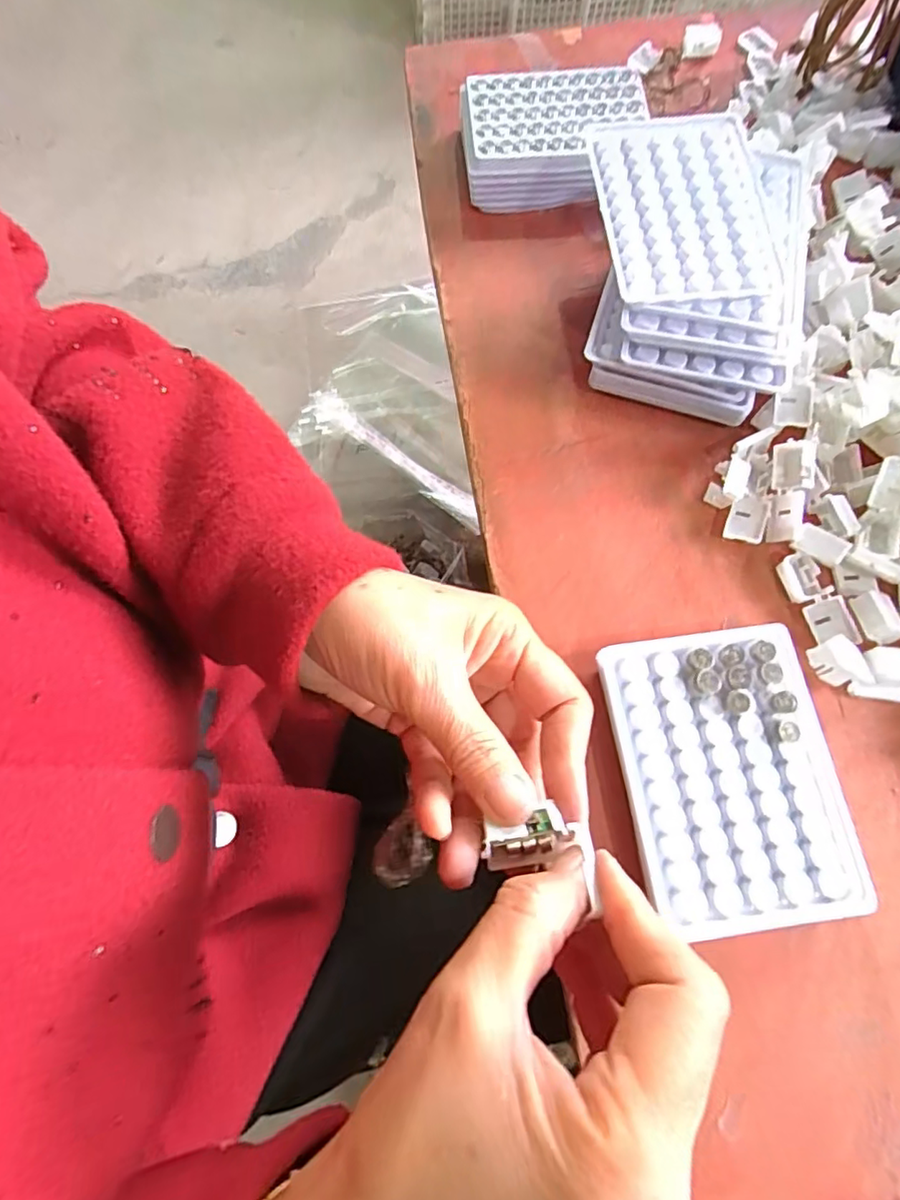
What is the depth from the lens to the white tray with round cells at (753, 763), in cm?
27.3
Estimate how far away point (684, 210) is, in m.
0.320
